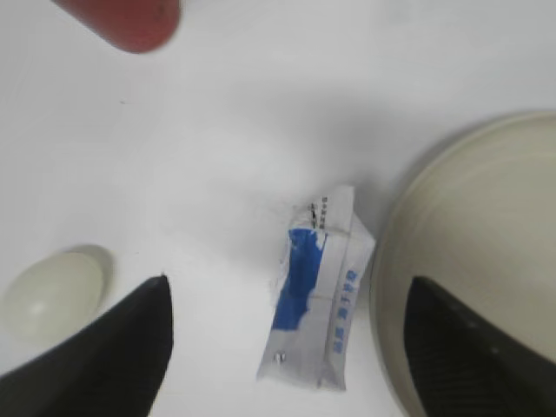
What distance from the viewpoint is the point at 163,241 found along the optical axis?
0.267 m

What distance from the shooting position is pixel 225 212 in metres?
0.264

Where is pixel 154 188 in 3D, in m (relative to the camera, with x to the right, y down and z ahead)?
(-0.078, -0.004, 0.269)

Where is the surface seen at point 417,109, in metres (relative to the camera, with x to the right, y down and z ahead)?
(0.083, -0.051, 0.257)

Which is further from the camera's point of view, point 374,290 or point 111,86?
point 111,86

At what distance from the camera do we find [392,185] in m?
0.256

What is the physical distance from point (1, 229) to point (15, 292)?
0.162ft

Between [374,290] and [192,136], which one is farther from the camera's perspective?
[192,136]

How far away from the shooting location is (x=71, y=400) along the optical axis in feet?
0.222

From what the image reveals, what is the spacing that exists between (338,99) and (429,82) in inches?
2.15

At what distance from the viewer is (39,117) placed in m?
0.279

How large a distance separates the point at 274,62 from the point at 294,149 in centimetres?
5.7

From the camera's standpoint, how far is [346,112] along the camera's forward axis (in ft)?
0.856

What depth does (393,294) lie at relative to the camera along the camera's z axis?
0.239m

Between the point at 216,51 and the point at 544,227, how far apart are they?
219 millimetres

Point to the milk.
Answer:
(320, 300)

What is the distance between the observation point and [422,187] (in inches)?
9.47
